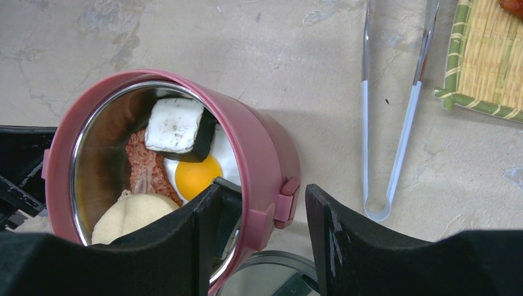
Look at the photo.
- Depth to the white-and-yellow fried egg, please. Tell me briefly.
- Estimated at 19.4 centimetres.
- I need the distance between the fingertips and the beige round bun. Tell me briefly.
- The gap is 8.5 centimetres.
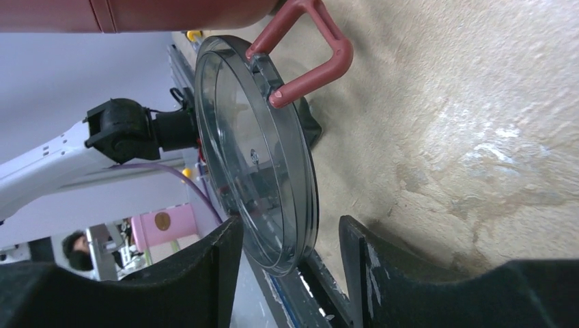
- Depth to the lid, please. Tell me briefly.
- Estimated at 18.2 centimetres.
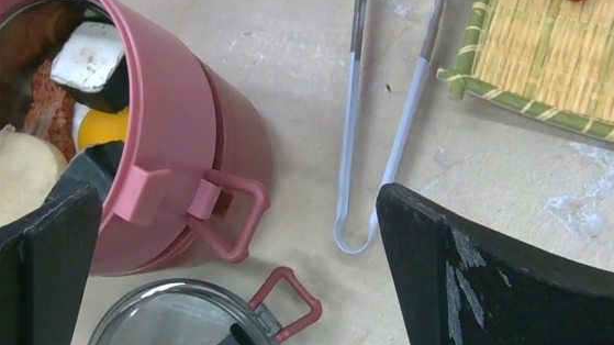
- Depth to the beige round bun, please. Tell me briefly.
- Estimated at 22.9 centimetres.
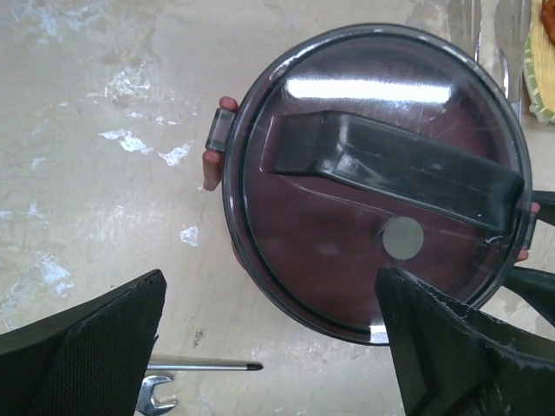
- Depth to the lid, please. Tell me briefly.
- Estimated at 14.6 centimetres.
